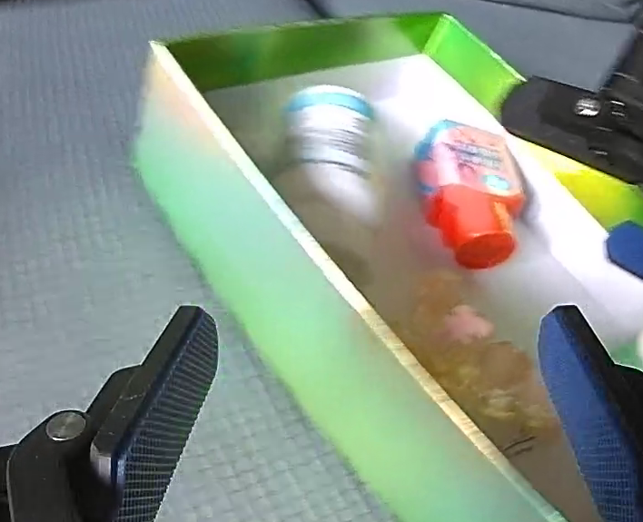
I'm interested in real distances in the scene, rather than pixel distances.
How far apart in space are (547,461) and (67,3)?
1.264ft

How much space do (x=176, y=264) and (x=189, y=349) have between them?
0.14m

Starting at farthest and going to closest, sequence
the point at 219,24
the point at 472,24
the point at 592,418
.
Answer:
the point at 472,24 > the point at 219,24 > the point at 592,418

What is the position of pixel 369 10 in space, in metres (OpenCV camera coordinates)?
(0.041, -0.226, 0.469)

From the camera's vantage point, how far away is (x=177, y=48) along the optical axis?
20.6 centimetres

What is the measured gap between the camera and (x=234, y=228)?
0.651 feet

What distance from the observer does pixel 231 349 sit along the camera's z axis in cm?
22.2

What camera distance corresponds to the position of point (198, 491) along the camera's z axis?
7.33 inches

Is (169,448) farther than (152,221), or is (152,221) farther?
(152,221)

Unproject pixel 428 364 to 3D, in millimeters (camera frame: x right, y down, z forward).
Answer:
(39, 39, 203)

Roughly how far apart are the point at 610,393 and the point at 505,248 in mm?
205

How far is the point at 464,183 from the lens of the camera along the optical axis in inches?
10.90

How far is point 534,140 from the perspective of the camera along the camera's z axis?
135 millimetres

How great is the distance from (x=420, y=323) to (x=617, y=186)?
0.495 feet

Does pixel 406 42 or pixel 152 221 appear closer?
pixel 152 221

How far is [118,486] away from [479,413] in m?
0.15

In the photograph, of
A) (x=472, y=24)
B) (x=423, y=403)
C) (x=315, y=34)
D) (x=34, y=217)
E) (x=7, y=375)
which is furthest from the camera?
(x=472, y=24)

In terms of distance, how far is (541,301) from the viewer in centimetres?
29.0

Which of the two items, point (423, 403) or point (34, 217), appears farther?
point (34, 217)

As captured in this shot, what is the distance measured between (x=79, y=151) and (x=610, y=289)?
0.997 feet

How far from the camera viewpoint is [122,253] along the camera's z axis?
0.23 meters

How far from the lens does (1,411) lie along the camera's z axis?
179 millimetres

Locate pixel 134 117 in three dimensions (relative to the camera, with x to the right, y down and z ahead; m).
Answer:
(-0.102, -0.074, 0.283)
